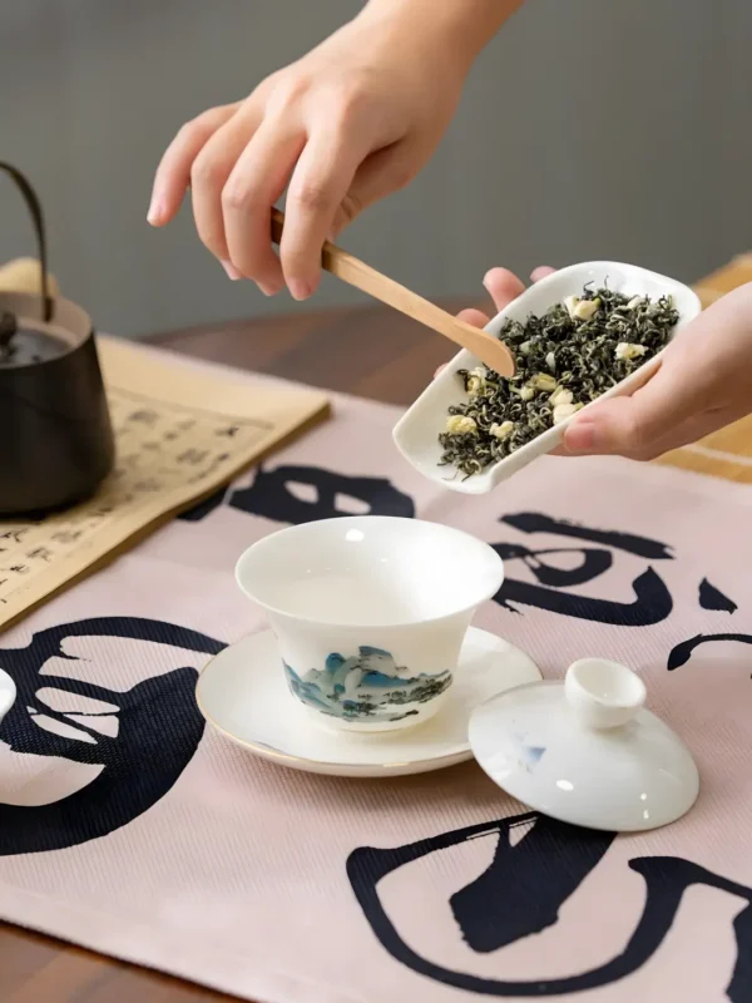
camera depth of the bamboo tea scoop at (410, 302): 78 cm.
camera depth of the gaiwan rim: 76 cm.
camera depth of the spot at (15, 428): 90 cm.
